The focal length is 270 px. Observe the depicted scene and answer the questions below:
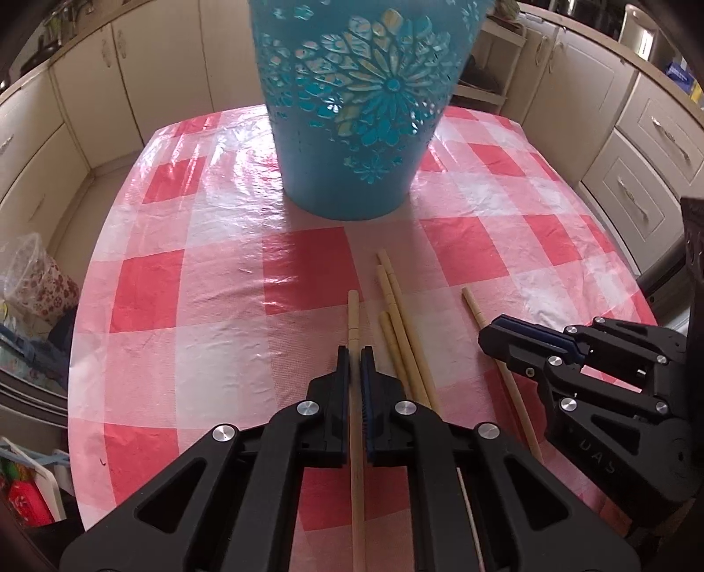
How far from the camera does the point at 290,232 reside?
0.170 m

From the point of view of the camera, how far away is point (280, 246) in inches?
6.45

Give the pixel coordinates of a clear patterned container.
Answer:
(35,282)

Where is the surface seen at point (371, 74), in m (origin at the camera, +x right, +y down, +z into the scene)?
(0.009, -0.088, 0.088)

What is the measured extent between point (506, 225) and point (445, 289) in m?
0.097

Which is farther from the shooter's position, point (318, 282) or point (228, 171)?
point (228, 171)

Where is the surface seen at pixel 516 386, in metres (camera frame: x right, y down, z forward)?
(0.097, 0.059, 0.129)

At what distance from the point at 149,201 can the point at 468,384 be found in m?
0.265

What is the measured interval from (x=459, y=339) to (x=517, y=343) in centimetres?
3.5

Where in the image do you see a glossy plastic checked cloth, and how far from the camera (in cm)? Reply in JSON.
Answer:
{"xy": [220, 286], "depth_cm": 14.5}

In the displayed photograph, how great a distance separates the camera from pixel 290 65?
0.293 ft

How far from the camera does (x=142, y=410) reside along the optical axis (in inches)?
3.98

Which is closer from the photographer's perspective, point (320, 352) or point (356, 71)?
point (356, 71)

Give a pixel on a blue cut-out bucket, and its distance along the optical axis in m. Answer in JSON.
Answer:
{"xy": [357, 110], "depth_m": 0.106}

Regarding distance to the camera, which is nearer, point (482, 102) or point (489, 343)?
point (489, 343)

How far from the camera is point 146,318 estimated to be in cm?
12.8

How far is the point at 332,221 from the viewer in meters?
0.179

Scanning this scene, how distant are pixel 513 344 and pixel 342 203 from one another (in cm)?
12.9

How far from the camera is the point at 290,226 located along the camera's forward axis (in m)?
0.173

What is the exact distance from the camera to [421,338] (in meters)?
0.141
